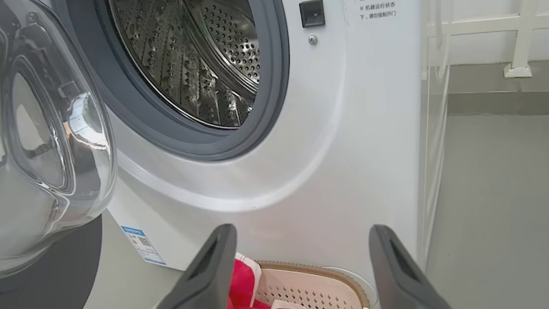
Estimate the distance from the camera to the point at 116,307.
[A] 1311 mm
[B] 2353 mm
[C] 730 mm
[C]
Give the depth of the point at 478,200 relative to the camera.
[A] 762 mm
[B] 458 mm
[A]
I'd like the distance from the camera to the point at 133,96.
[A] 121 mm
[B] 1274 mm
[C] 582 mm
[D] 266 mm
[C]
